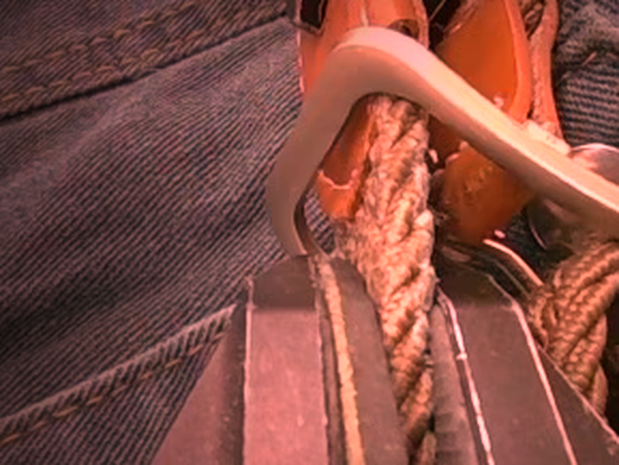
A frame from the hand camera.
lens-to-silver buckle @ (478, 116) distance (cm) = 7.9
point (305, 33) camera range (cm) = 10.2
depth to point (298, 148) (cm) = 9.4
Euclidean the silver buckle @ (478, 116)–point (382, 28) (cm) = 1.3
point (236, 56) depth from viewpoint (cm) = 12.8
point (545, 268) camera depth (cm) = 8.8
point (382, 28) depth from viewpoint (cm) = 8.3
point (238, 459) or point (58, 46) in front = point (238, 459)
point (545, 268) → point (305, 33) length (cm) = 4.0
